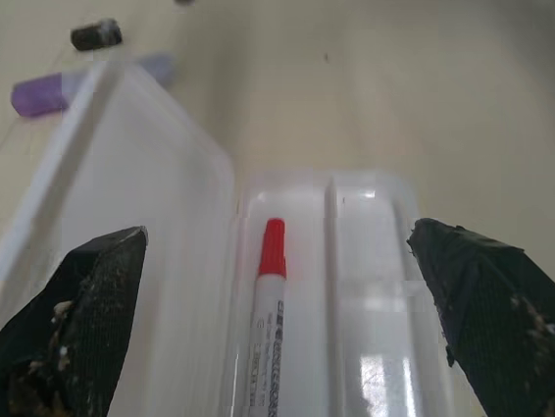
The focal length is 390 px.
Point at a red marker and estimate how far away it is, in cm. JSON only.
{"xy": [268, 310], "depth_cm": 19.7}
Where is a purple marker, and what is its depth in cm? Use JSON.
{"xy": [46, 94], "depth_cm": 31.7}
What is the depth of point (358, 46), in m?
0.32
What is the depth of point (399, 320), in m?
0.19
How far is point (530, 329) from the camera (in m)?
0.06
